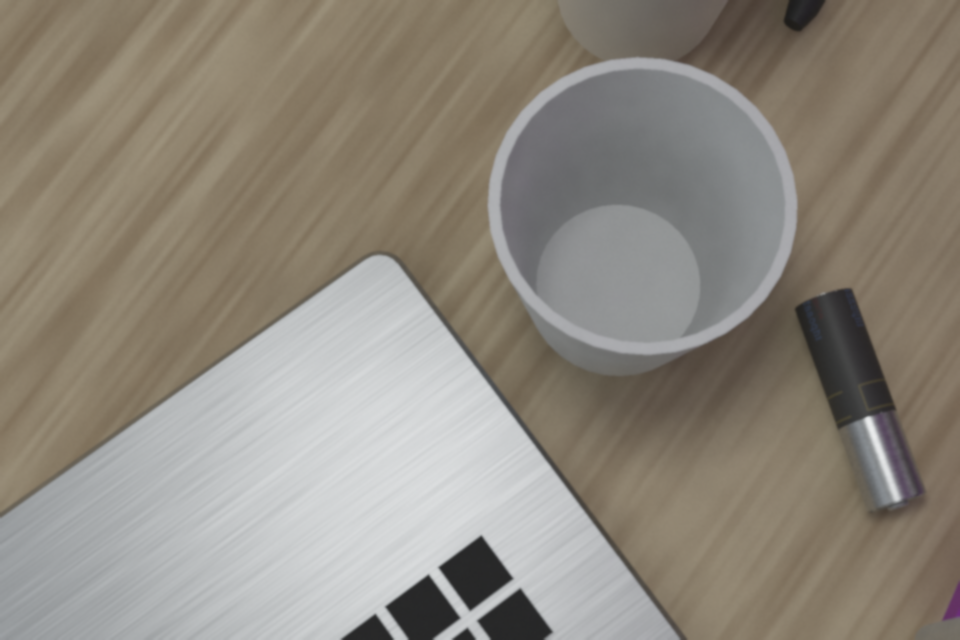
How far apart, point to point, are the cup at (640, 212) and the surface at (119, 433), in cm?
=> 17.1 cm
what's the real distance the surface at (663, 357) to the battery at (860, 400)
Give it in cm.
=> 8.3 cm
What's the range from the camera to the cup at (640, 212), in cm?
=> 55.8 cm
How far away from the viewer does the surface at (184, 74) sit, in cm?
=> 57.2 cm
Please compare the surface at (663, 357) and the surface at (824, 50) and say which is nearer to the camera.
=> the surface at (663, 357)
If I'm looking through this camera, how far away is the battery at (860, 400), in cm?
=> 53.0 cm
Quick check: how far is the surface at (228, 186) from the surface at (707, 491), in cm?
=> 17.5 cm
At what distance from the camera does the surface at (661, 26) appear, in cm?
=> 52.7 cm
